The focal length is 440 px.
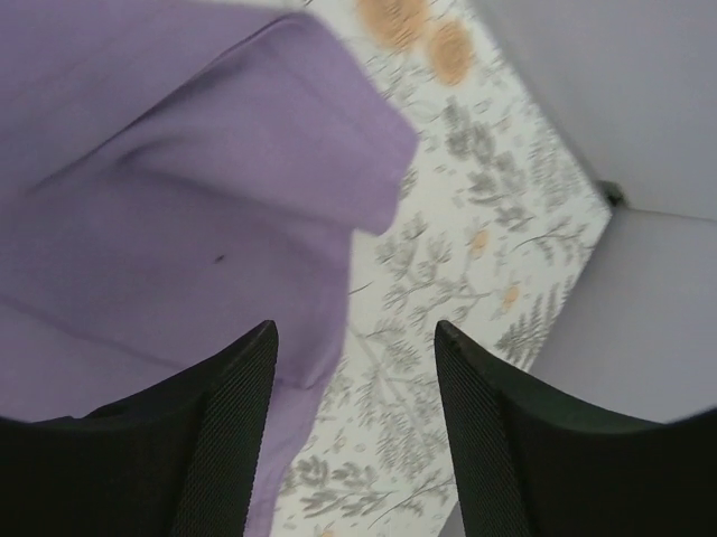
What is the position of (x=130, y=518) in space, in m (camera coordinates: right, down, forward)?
(-0.032, 0.034, 0.060)

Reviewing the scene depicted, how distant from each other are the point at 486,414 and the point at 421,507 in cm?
26.5

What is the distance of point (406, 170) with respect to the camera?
217 millimetres

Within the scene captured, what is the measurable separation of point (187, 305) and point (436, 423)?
189 millimetres

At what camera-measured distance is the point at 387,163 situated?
209 mm

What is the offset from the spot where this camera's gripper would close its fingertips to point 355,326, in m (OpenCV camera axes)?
(0.000, 0.008, 0.078)

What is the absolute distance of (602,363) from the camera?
1.123 feet

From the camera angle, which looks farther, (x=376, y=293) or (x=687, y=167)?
(x=687, y=167)

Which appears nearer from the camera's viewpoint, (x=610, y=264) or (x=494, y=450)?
(x=494, y=450)

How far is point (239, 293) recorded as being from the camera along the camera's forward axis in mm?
185

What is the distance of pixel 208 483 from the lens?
0.083 metres

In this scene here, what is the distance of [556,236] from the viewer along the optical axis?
309 millimetres

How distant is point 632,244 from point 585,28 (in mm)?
207

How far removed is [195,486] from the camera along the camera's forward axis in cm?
7.6

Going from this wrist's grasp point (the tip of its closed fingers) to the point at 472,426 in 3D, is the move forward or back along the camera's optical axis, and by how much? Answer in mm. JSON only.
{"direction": "back", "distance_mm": 50}

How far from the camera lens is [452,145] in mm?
229

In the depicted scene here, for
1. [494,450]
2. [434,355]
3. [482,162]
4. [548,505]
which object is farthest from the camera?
[434,355]

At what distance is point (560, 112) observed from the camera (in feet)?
0.929

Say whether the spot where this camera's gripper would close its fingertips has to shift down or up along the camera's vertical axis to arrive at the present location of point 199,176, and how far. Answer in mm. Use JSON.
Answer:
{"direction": "up", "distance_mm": 55}

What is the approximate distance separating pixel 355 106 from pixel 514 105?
0.356 ft

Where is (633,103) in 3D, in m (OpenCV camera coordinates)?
(0.158, -0.098, 0.251)

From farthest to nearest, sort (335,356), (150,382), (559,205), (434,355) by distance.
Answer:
(559,205)
(434,355)
(335,356)
(150,382)

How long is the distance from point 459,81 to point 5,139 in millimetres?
189

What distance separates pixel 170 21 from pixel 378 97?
0.088 metres

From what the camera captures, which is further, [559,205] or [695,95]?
[559,205]

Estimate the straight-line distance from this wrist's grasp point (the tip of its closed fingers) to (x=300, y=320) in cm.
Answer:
6.3

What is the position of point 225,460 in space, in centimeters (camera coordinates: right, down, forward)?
(-2.8, 3.9, 9.2)
